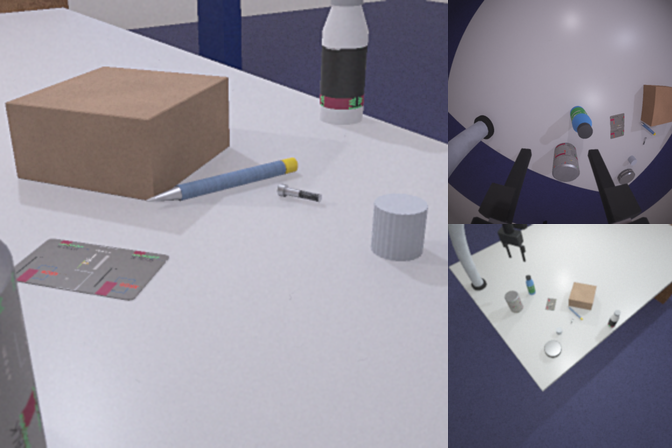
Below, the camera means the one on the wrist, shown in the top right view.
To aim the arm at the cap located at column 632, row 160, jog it 29 centimetres right and 21 centimetres down.
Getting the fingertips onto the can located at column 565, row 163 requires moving 1 centimetre right, 12 centimetres down and 10 centimetres forward.
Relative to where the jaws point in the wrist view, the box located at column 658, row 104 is 3 centimetres up.
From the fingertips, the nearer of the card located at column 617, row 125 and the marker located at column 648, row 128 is the card.
